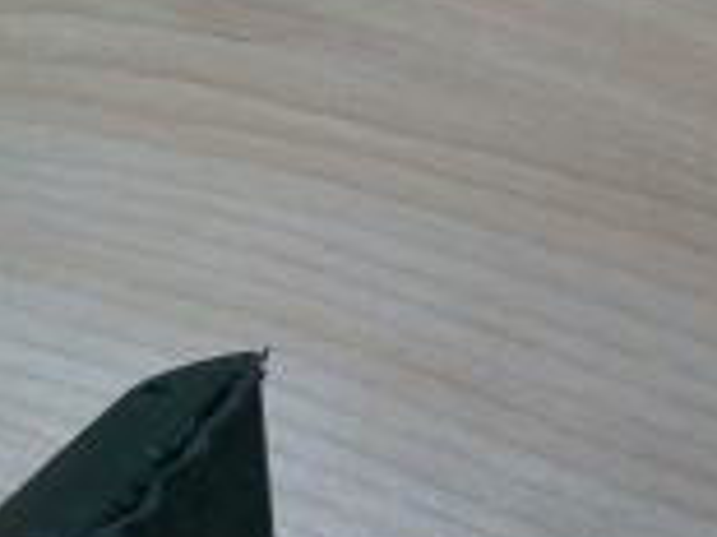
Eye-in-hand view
<question>Report the depth value at pixel x=589, y=206.</question>
<answer>roughly 17cm</answer>
<question>Answer this for the image: pixel x=113, y=474 closer to the camera than pixel x=284, y=525? Answer yes or no.</question>
<answer>yes</answer>
<question>Find the depth of pixel x=330, y=391.</question>
<answer>roughly 16cm</answer>
<question>What's the depth of pixel x=150, y=303 in this frame?</question>
<answer>roughly 17cm</answer>
<question>I'd like to know how much farther pixel x=2, y=280 is than pixel x=90, y=506 from where the camera is.</question>
<answer>roughly 11cm</answer>
